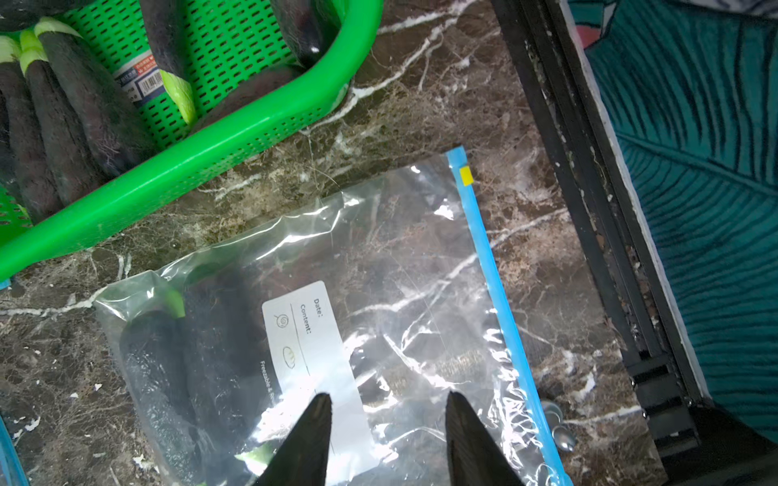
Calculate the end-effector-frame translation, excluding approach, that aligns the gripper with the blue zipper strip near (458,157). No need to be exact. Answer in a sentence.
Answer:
To center the blue zipper strip near (458,157) on the tool axis, the gripper moves 6 cm right and 5 cm up.
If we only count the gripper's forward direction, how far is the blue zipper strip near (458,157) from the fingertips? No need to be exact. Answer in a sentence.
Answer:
The fingertips would draw even with the blue zipper strip near (458,157) after a forward move of 17 cm.
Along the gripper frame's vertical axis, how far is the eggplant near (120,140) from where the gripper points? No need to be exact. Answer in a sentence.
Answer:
In gripper coordinates, the vertical delta from the gripper's pointing axis to the eggplant near (120,140) is 7 cm up.
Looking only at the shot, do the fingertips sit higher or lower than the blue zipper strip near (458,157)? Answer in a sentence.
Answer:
In the shot, the fingertips appear lower than the blue zipper strip near (458,157).
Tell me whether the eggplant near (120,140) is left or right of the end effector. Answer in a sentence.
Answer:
In this image, the eggplant near (120,140) sits on the gripper's left.
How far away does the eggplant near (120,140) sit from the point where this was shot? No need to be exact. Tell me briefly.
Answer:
The eggplant near (120,140) sits 21 cm from the camera.
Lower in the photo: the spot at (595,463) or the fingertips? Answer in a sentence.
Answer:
The spot at (595,463) is lower in the photo.
